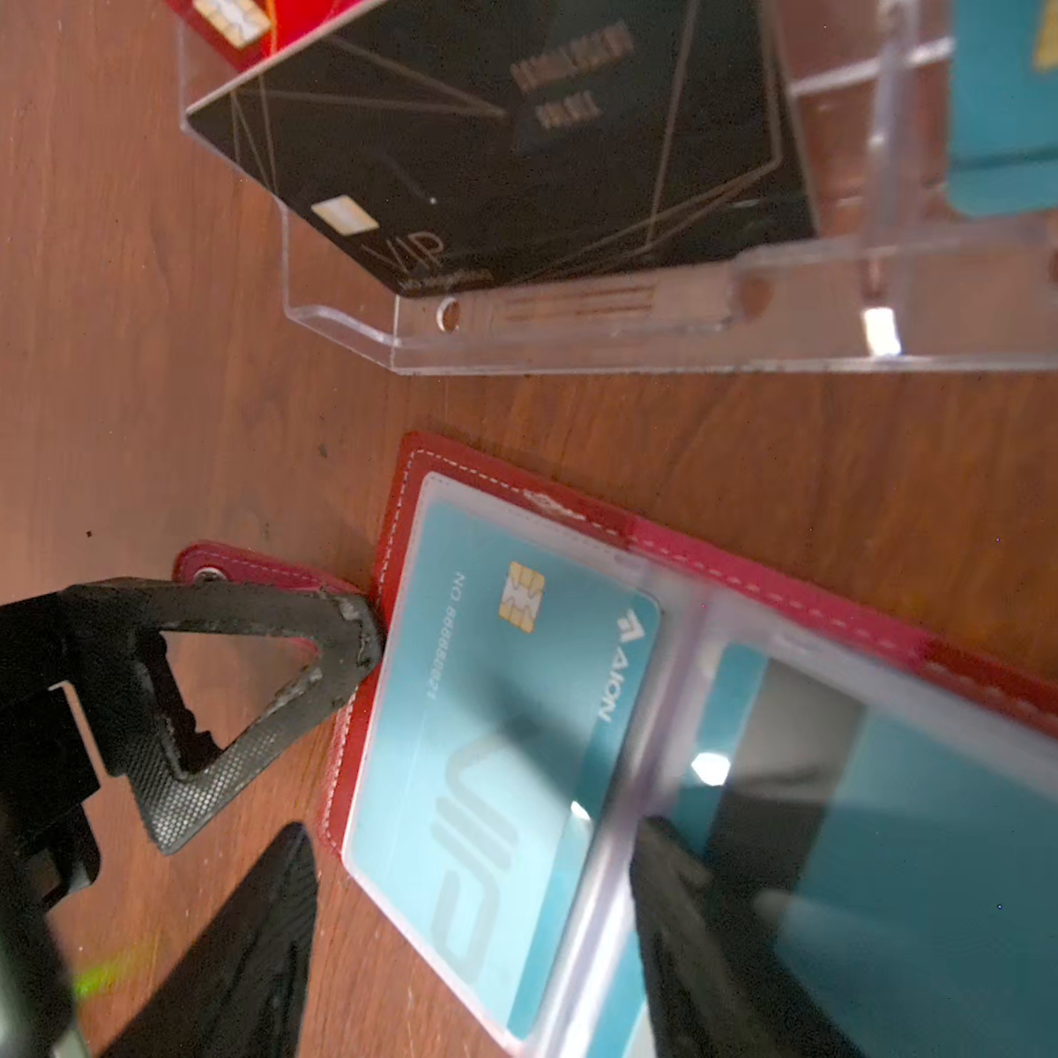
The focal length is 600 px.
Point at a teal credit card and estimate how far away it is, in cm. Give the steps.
Location: (523, 641)
Edges: (425, 953), (546, 547)
Size in the image = sqrt((546 - 425)^2 + (953 - 547)^2) = 424 px
Actual size: about 8.5 cm
Distance from the camera = focal length * actual size / size in the image = 600 * 8.5 / 424 = 12.0 cm
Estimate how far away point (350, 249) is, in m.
0.120
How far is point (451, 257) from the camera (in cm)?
11.3
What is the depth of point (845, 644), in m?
0.082
